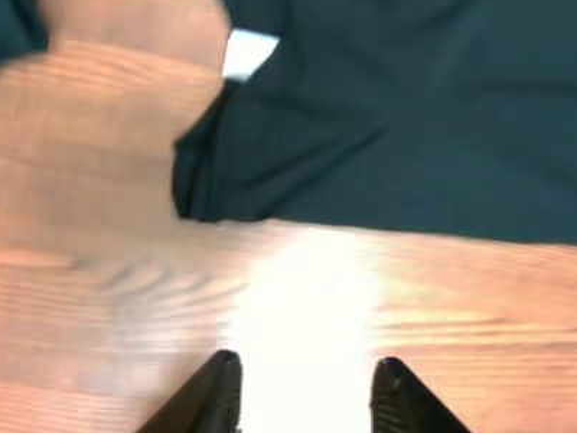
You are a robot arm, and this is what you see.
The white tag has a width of 1.2 in.
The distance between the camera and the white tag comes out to 13.2 in.
